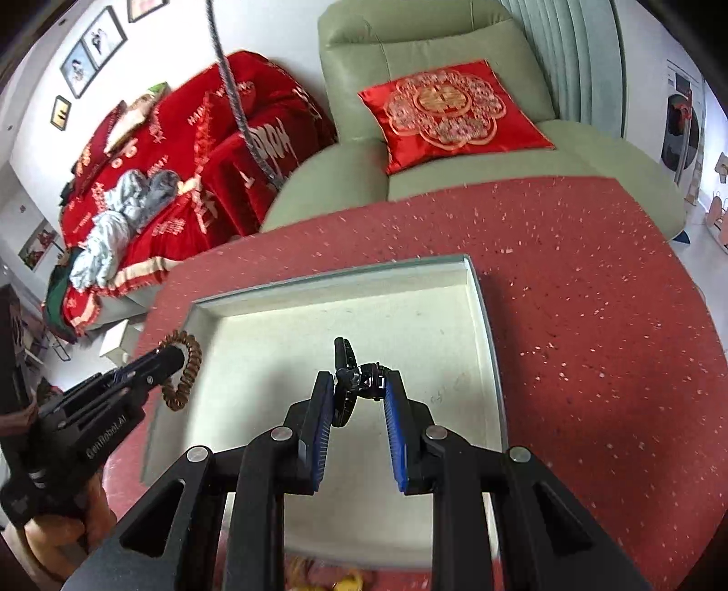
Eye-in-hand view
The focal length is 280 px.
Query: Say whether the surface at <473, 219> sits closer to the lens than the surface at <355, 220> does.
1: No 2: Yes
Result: 2: Yes
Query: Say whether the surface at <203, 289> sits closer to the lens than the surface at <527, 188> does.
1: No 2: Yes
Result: 1: No
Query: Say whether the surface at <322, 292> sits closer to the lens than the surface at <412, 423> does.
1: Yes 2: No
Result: 2: No
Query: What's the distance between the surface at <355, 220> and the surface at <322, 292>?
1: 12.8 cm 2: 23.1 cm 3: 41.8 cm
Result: 1: 12.8 cm
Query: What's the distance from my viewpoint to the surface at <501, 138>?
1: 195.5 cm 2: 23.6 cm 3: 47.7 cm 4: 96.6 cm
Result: 3: 47.7 cm
